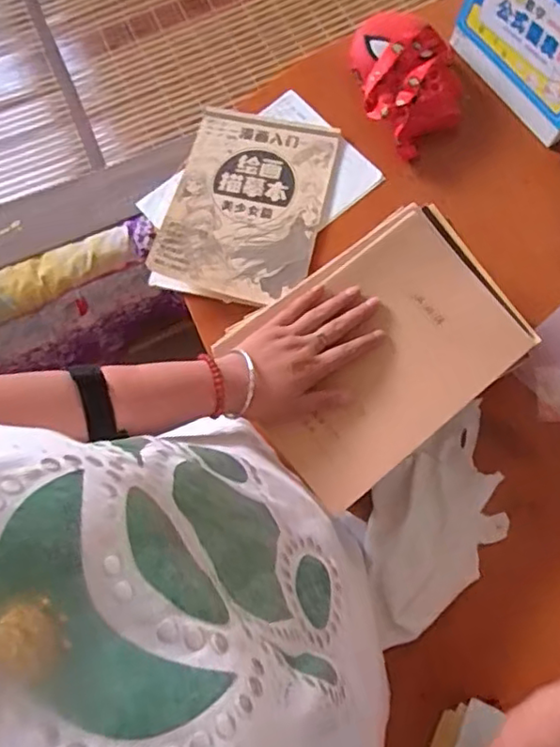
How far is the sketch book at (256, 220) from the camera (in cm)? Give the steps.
Edge pixels: (267, 119), (219, 301)
Real size ≈ 22.8 cm
Apparent size = √((267 − 219)² + (301 − 119)²) = 188 px
Focal length ≈ 620 px
Distance from the camera = focal length × real size / apparent size = 620 × 22.8 / 188 = 75.2 cm
